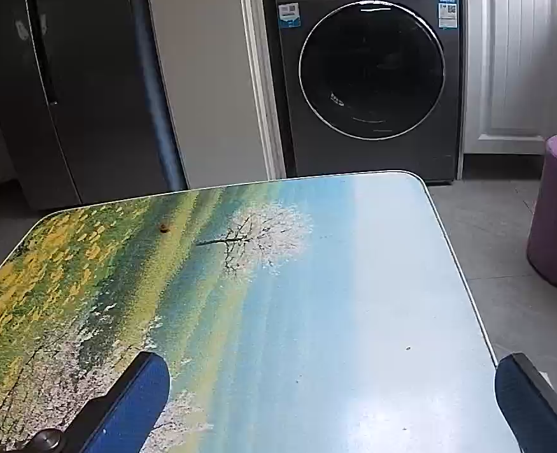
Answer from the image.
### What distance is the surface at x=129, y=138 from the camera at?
139.7 centimetres

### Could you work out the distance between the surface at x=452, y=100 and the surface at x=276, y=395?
123.5 centimetres

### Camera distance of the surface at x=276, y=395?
24.4 centimetres

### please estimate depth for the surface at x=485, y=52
110.5 centimetres

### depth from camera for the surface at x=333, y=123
130.2 centimetres

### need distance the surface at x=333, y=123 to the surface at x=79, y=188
113.8 centimetres

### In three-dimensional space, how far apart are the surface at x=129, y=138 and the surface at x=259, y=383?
134.5 centimetres

